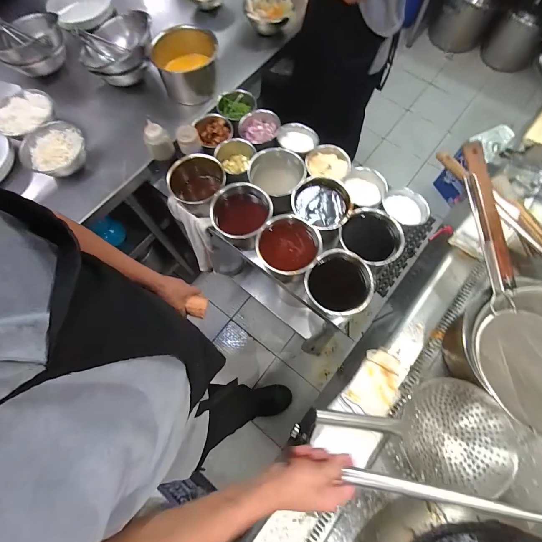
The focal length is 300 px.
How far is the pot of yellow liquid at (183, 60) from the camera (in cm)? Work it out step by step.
Opposite edges: (184, 24), (185, 105)
Actual size ≈ 25.4 cm
Apparent size = √((185 − 184)² + (105 − 24)²) = 81 px
Depth = focal length × actual size ÷ apparent size = 300 × 25.4 ÷ 81 = 94.1 cm
